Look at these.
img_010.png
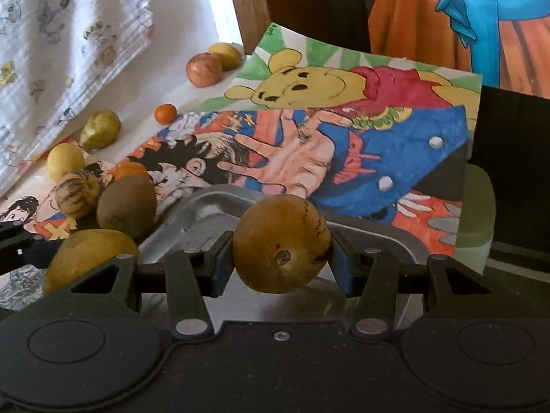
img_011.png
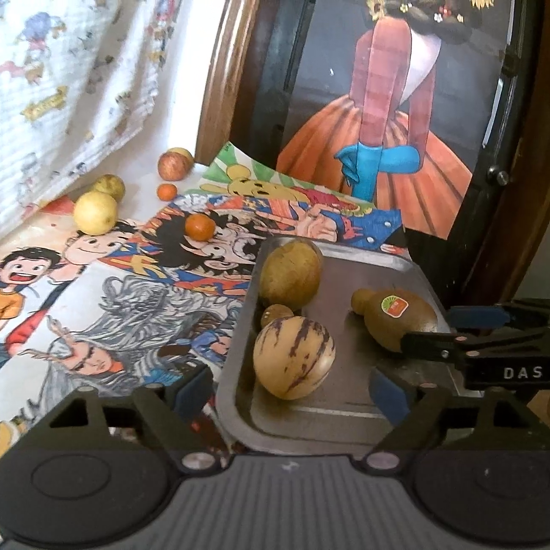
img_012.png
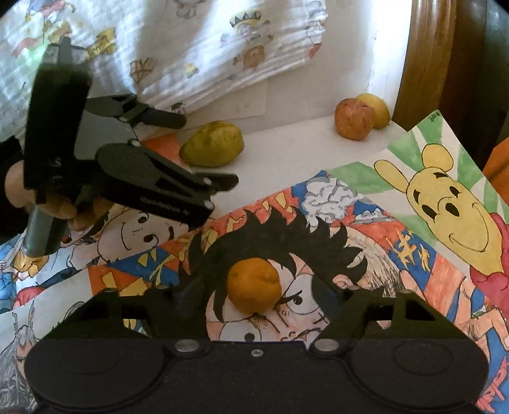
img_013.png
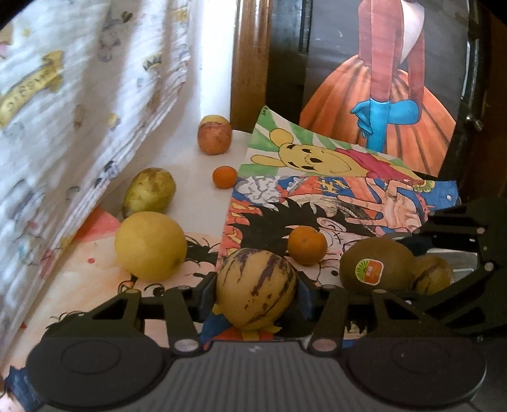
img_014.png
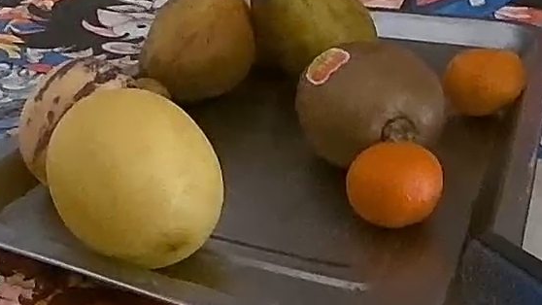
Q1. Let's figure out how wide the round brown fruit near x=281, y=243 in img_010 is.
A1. 4.1 centimeters, roughly.

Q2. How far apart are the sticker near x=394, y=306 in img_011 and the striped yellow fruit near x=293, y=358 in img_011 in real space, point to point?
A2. Just about 10.7 centimeters.

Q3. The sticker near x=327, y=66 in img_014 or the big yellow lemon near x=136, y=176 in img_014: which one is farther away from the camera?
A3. the sticker

